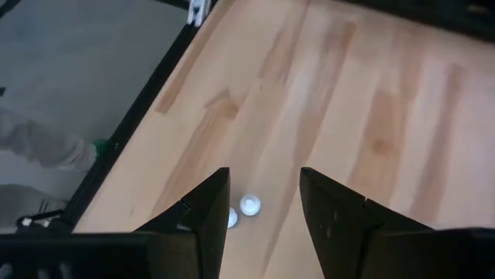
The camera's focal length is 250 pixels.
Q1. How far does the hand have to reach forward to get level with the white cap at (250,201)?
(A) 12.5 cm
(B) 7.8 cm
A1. B

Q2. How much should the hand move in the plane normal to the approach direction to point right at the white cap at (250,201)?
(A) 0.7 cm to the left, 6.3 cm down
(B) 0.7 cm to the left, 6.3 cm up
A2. A

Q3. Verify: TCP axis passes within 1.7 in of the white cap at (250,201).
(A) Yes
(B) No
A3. B

